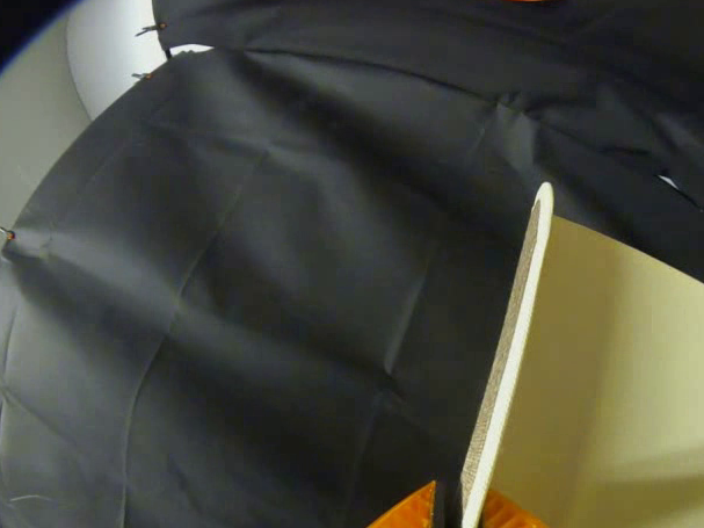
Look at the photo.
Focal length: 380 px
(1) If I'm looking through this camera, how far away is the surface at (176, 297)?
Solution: 63.0 centimetres
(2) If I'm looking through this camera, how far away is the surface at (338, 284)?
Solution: 62.1 centimetres
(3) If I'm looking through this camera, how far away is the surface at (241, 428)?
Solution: 53.1 centimetres
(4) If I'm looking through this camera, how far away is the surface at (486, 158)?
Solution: 69.1 centimetres
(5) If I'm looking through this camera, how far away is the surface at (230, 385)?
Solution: 56.2 centimetres
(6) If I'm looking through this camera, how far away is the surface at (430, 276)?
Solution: 61.7 centimetres
